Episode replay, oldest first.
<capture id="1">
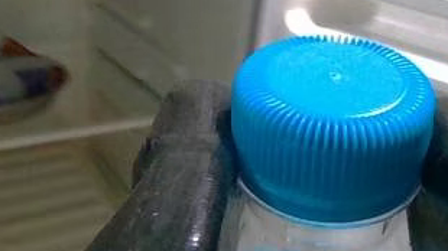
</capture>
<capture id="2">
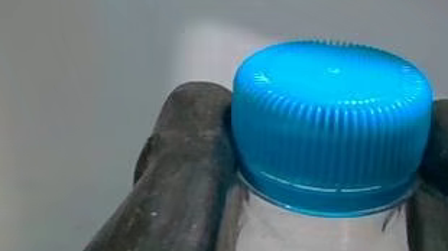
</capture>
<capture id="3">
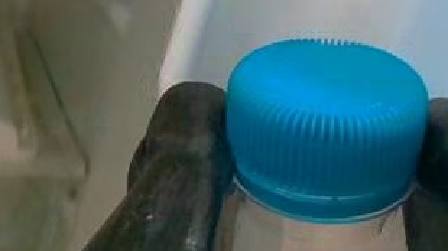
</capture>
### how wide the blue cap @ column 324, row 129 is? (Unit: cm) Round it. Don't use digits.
three centimetres

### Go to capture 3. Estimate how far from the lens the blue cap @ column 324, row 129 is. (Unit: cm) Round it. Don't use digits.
eight centimetres

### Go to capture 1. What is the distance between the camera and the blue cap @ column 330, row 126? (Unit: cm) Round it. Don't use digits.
eight centimetres

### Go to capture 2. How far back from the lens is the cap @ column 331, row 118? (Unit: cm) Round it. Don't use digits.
seven centimetres

